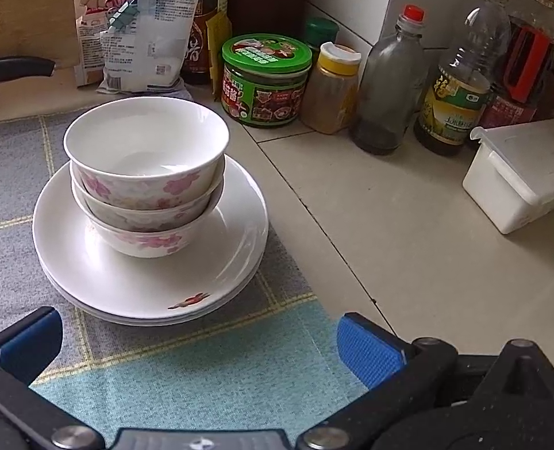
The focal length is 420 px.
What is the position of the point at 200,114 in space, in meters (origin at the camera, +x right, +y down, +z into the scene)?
(-0.052, -0.077, 0.288)

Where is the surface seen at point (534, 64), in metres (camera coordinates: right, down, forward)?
(0.318, -0.184, 0.419)

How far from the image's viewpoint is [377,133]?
0.460m

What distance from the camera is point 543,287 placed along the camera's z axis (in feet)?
1.269

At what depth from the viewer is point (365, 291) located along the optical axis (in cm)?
34.8

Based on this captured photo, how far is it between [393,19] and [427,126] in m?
0.136

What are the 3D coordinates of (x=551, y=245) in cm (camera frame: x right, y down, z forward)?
(33.1, 2.6, 43.2)

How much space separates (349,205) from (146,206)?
222 mm

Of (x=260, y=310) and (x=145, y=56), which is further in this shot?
(x=145, y=56)

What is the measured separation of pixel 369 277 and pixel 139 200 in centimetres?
20.5

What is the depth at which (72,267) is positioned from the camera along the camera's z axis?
0.276 meters

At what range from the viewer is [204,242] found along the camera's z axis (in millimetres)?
324

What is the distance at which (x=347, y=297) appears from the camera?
0.339 m

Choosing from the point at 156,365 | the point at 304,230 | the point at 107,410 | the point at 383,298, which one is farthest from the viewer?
the point at 304,230

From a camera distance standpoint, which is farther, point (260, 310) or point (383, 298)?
point (383, 298)

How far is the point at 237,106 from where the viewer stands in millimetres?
465

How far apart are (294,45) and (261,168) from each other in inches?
6.42

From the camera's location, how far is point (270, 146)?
0.455 metres

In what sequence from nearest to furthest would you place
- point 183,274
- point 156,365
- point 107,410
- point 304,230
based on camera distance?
1. point 107,410
2. point 156,365
3. point 183,274
4. point 304,230

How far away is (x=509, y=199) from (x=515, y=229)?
0.042 metres

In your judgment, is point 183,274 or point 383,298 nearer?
point 183,274

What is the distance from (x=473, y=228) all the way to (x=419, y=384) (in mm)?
397

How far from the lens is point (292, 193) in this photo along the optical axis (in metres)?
0.410
